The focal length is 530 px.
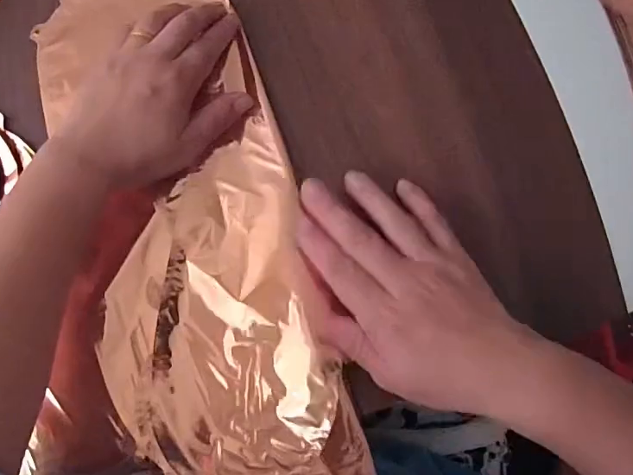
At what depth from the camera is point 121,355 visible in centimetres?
32.0

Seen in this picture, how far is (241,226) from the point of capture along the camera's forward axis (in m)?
0.331

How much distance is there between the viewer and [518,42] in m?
0.362

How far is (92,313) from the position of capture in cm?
32.3

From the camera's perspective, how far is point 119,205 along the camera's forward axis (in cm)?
33.8

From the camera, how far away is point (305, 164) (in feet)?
1.122

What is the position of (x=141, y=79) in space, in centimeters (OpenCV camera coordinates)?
(-10.6, -9.6, 30.1)

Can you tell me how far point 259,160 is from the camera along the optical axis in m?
0.338

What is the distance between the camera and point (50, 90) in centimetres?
34.4

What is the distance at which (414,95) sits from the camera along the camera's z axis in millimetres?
349
